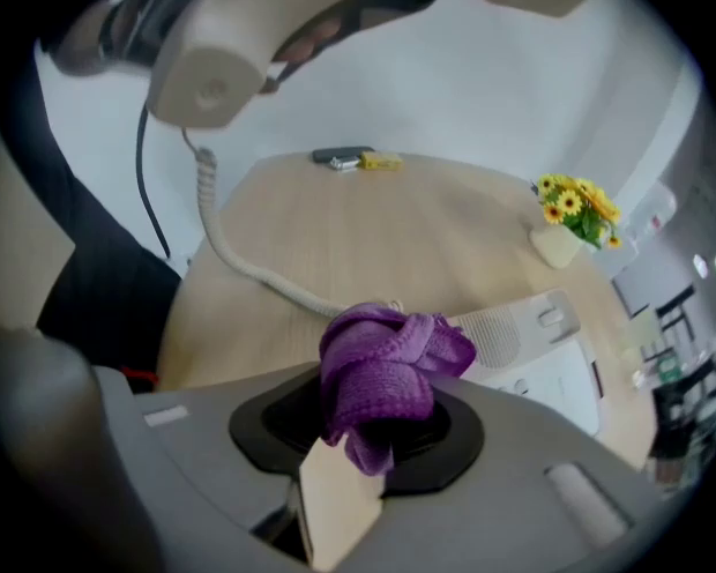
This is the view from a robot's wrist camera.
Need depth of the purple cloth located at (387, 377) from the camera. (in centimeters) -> I'd estimate 6.7 cm.
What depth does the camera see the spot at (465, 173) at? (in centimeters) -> I'd estimate 40.1 cm.
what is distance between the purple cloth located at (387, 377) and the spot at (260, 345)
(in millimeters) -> Roughly 145 mm.
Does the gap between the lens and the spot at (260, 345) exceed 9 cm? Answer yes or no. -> yes
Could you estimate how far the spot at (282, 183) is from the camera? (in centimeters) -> 32.2 cm from the camera.
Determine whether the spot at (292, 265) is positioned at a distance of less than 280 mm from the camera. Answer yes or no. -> yes
